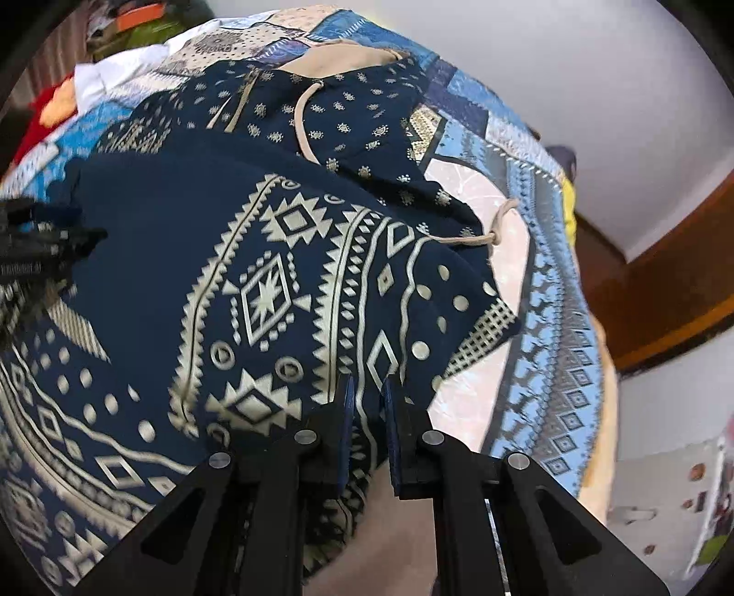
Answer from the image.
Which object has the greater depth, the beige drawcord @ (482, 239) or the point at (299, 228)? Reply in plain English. Looking at the beige drawcord @ (482, 239) and the point at (299, 228), the one further back is the beige drawcord @ (482, 239).
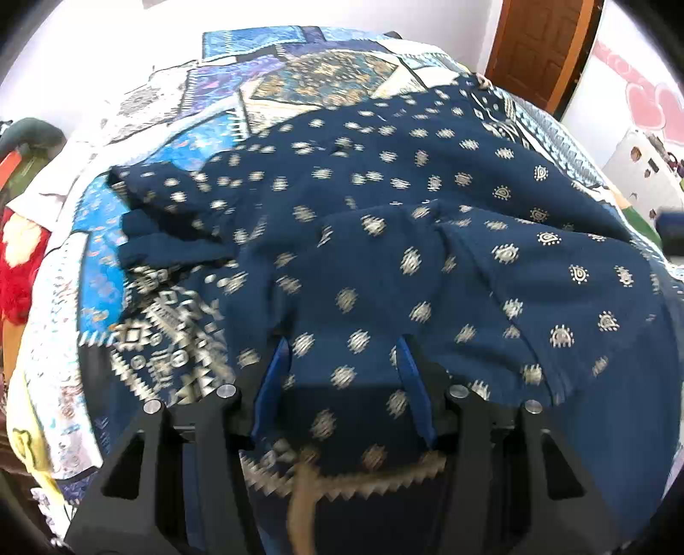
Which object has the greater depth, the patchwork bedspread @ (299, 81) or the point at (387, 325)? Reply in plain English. Looking at the patchwork bedspread @ (299, 81) and the point at (387, 325), the one further back is the patchwork bedspread @ (299, 81).
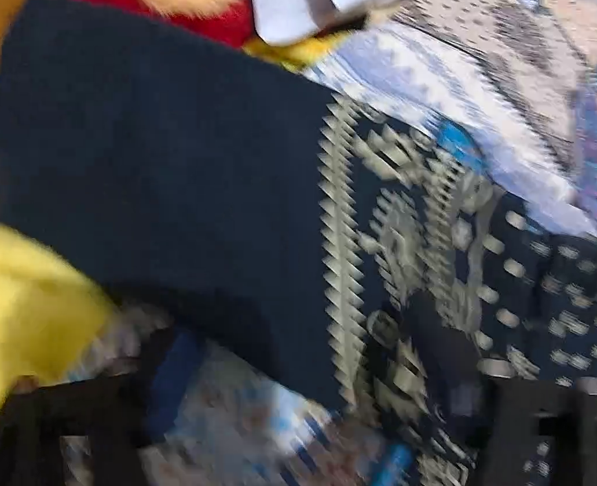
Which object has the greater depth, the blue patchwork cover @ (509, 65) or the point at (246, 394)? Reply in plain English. Looking at the blue patchwork cover @ (509, 65) and the point at (246, 394), the one further back is the blue patchwork cover @ (509, 65).
